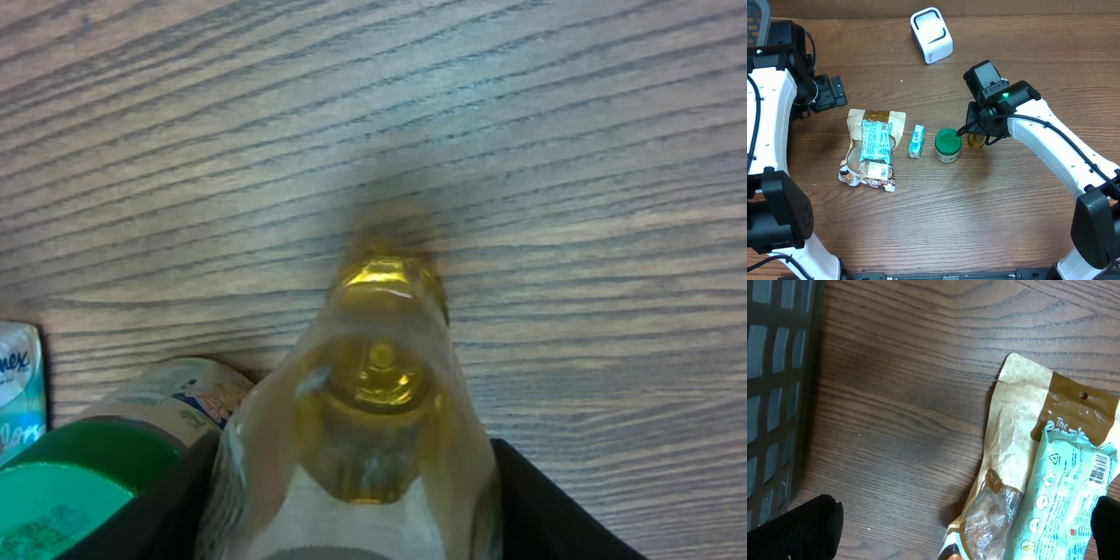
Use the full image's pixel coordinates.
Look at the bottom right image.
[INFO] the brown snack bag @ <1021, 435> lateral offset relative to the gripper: 2.1 in to the right
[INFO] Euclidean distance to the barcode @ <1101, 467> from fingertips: 6.7 in
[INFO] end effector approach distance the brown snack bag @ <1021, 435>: 4.5 in
